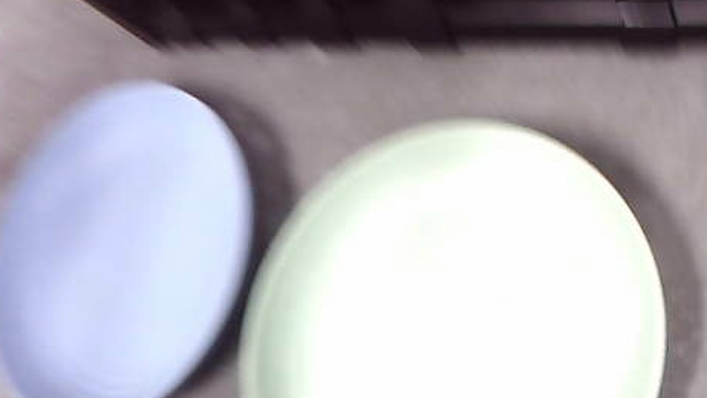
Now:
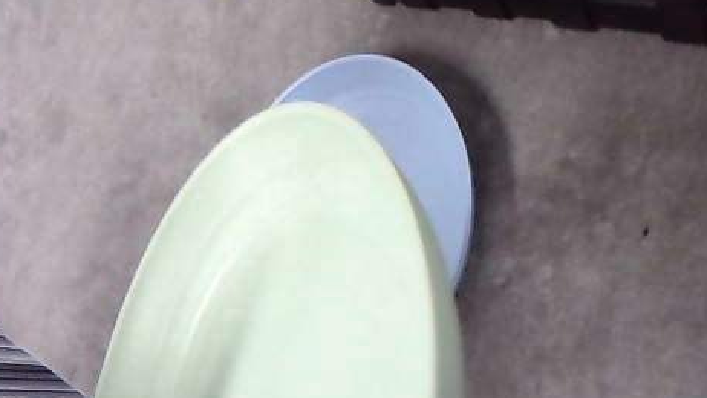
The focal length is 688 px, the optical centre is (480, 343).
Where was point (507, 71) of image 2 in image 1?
[283, 95]
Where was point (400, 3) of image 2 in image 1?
[175, 44]
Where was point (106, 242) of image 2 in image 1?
out of view
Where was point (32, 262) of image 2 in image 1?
out of view
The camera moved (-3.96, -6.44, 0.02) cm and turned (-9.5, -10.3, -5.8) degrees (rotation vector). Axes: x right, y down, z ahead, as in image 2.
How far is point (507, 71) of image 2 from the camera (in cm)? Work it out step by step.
Same point in image 1: (283, 95)
Lens distortion: small
Corrected for the turn = (283, 95) rotated by (9.5, 10.3, 5.8) degrees = (434, -46)
Parallax in y = -46 − 71 = -117 px
Pixels from centre = -46 − 343 = -389 px
Depth = (focal length × move down − pixels from centre × move ahead) / parallax = (688 × (-6.44) − (-389) × 0.02) / (-117) = (-4430.72 − (-7.78)) / (-117) = -4422.94 / (-117) = 37.8 cm
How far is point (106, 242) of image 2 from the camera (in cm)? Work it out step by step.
Same point in image 1: out of view, so can't triangulate
Depth ≈ 57.9 cm
